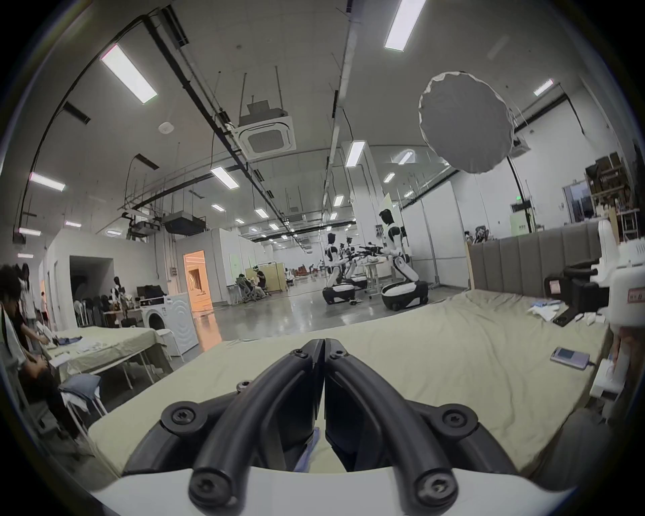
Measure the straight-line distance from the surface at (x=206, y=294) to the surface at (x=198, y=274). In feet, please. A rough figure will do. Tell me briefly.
3 feet or so.

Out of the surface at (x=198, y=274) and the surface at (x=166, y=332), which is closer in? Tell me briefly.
Looks like the surface at (x=166, y=332).

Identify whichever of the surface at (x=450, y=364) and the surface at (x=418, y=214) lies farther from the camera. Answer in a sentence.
It would be the surface at (x=418, y=214).

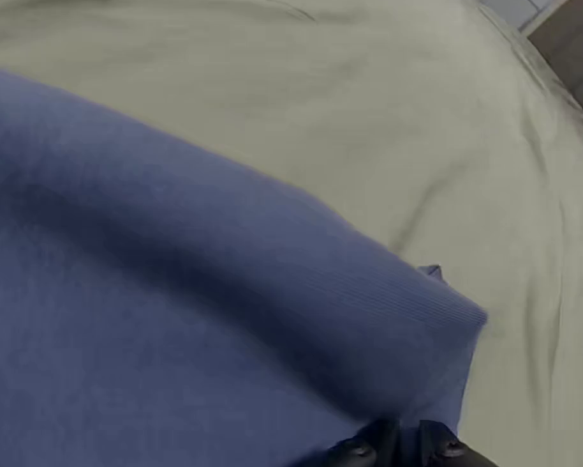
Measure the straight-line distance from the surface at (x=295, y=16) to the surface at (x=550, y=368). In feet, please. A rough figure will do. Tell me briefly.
1 foot or so.

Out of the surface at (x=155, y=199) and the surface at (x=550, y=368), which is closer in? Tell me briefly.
Looks like the surface at (x=155, y=199).

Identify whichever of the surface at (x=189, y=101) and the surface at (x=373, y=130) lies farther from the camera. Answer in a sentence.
It would be the surface at (x=373, y=130).

